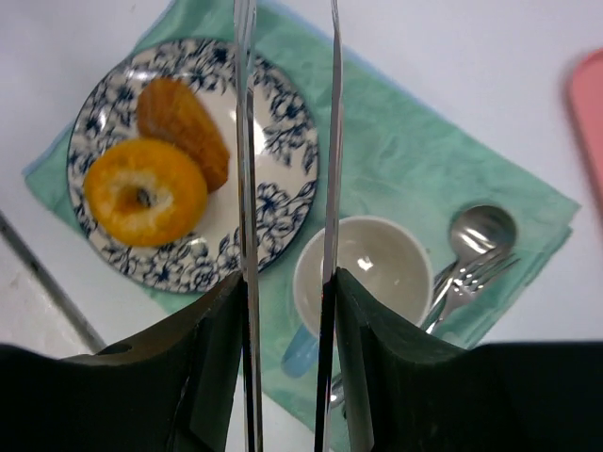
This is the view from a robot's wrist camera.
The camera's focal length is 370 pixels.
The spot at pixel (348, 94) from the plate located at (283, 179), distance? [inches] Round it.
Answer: 4 inches
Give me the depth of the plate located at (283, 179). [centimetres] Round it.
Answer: 31 centimetres
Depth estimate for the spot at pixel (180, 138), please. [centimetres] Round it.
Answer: 30 centimetres
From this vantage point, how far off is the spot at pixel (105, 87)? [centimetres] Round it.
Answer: 32 centimetres
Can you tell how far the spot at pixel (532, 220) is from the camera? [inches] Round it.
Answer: 12 inches
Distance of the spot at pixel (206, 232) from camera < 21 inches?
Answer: yes
